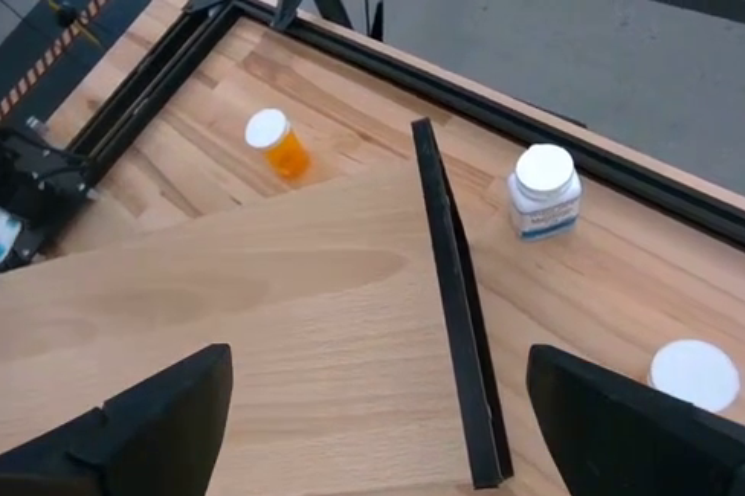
**Someone faces the lens and wants the white bottle seen at column 544, row 182. Starting from the orange-bodied bottle seen at column 269, row 135, which way should they reach, their right or left?**
left

**If the robot grabbed the white bottle seen at column 544, row 182 when it meant to grab the orange-bodied bottle seen at column 269, row 135, did it err to the right or left?**
right

